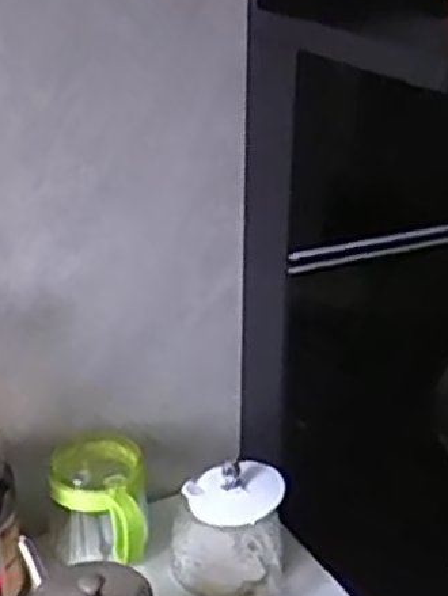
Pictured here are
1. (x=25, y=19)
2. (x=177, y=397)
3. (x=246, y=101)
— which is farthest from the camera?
(x=177, y=397)

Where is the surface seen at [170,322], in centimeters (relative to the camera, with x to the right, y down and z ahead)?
(-4.7, 2.3, 81.5)

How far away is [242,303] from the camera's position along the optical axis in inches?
33.43

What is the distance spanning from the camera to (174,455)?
0.87 m

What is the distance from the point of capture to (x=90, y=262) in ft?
2.48

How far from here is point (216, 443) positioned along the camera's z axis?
2.916 feet

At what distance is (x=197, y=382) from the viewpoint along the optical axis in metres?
0.85

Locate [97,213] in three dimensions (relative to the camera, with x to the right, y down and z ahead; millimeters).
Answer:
(-101, -66, 744)

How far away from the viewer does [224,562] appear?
757 millimetres

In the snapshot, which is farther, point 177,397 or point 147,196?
point 177,397

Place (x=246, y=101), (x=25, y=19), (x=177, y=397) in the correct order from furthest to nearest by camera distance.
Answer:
(x=177, y=397)
(x=246, y=101)
(x=25, y=19)

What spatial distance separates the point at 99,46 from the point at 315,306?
0.35 meters

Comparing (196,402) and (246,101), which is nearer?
(246,101)

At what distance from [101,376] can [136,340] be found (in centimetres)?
4.6

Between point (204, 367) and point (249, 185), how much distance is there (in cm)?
17.8

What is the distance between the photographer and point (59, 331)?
0.77 m

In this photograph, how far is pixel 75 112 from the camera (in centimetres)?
70.2

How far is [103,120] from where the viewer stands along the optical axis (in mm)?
712

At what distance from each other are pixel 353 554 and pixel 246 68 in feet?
1.93

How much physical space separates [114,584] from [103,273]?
0.860 ft

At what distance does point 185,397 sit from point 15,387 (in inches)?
6.35

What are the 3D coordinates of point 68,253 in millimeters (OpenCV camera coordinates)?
(-125, -34, 746)

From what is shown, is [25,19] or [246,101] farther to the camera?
[246,101]
